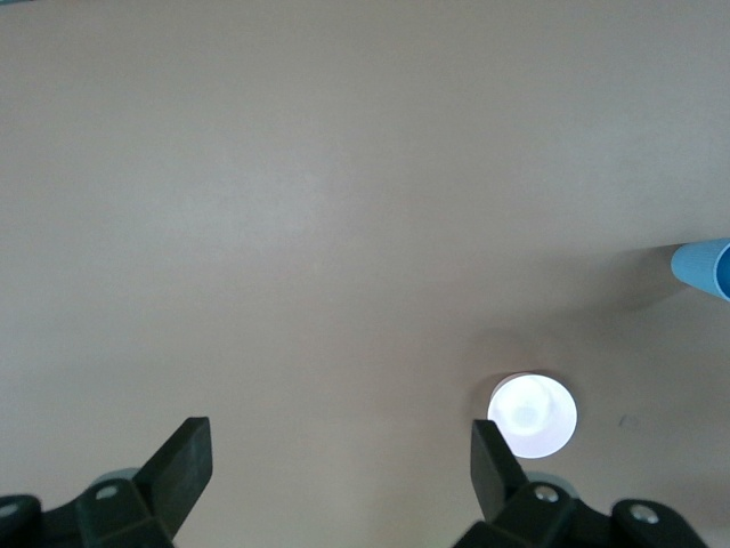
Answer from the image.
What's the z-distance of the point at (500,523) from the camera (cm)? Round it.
9 centimetres.

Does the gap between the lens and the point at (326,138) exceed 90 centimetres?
No.

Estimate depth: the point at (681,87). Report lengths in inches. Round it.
22 inches.

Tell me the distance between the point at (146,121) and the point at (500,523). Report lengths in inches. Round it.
28 inches.

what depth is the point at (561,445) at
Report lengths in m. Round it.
0.62 metres.

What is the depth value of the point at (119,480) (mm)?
112 millimetres.

